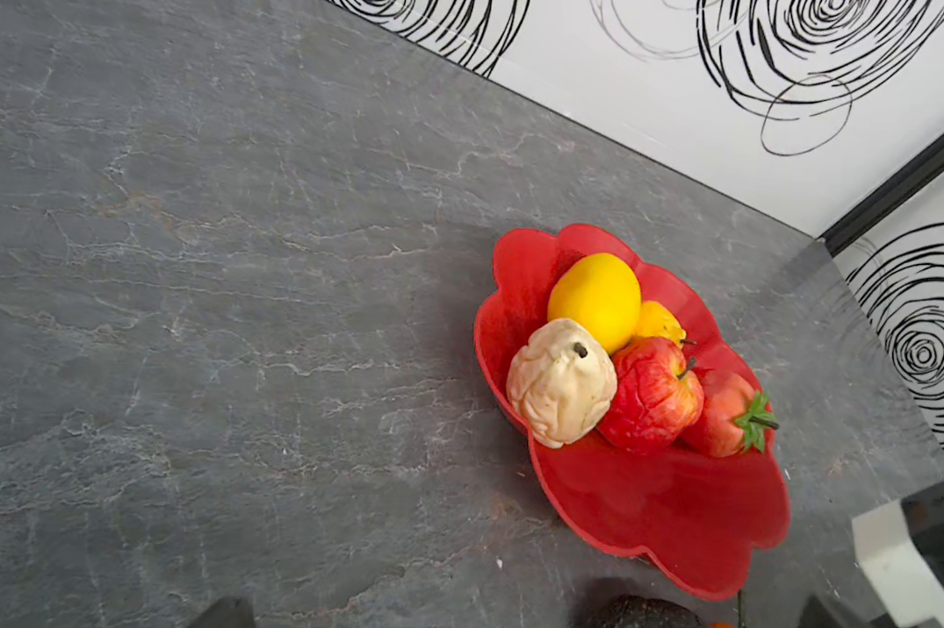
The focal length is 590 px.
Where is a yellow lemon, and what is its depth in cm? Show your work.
Position in the image: (597, 291)
Edges: (562, 277), (638, 318)
Size in pixels = sqrt((638 - 562)**2 + (318 - 277)**2) = 86 px
Real size ~ 6.0 cm
Distance from the camera = focal length * real size / size in pixels = 590 * 6.0 / 86 = 41.2 cm
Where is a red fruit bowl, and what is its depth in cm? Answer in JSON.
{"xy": [673, 507], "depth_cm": 40.3}
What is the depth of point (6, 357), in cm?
25.0
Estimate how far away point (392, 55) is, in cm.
55.0
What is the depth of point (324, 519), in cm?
28.2
